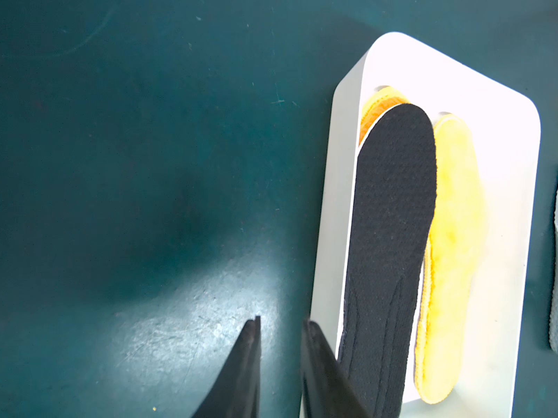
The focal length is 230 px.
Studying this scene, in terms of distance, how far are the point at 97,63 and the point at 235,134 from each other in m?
0.071

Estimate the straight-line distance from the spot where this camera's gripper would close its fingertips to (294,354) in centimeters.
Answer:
7.8

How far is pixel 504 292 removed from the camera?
0.637 ft

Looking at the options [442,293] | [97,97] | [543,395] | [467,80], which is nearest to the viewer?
[97,97]

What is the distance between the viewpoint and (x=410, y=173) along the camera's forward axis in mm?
168

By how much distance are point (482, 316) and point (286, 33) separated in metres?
0.266

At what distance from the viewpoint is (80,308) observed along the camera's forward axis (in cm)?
11.7

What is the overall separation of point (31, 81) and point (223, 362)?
0.539 feet

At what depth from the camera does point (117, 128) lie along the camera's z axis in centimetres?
11.8

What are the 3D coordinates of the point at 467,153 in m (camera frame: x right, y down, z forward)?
(0.152, -0.042, 0.184)

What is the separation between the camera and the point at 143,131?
0.121m

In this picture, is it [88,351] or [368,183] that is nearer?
[88,351]

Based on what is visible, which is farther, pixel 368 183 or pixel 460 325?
pixel 460 325

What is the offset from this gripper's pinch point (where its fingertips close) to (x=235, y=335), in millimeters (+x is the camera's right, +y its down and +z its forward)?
(-29, 24, 49)

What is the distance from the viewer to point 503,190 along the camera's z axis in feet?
0.638

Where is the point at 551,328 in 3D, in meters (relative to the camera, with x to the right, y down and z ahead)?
(0.336, 0.138, 0.283)

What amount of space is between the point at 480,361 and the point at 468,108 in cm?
20.4

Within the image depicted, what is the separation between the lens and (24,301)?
11.0 centimetres

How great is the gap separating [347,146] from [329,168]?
24mm

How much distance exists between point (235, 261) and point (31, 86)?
123 millimetres

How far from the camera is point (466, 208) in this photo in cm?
18.6

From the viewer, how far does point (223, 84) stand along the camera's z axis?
13.4 cm

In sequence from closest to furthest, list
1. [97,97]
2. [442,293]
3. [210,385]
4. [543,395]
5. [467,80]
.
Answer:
[97,97] → [210,385] → [467,80] → [442,293] → [543,395]

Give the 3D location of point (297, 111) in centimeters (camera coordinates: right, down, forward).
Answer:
(1.2, -5.9, 15.0)

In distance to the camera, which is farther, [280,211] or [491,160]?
[491,160]

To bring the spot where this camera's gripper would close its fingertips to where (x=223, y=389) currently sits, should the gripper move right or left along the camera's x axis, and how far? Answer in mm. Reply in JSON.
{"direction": "left", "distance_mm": 17}

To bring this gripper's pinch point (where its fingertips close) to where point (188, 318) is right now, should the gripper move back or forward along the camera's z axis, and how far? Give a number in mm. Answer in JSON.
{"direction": "forward", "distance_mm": 39}
